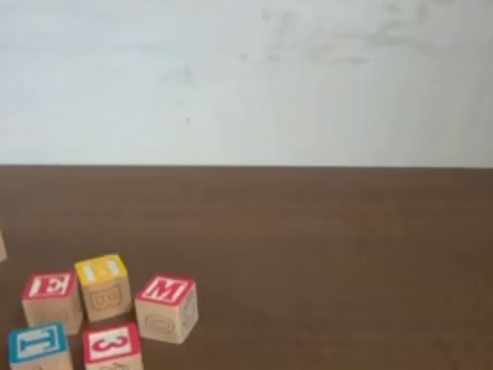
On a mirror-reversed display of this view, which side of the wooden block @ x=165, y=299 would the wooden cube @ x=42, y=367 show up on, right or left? Right.
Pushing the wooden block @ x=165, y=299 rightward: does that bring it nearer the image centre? Yes.
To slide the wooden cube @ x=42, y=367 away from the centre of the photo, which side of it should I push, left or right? Right.
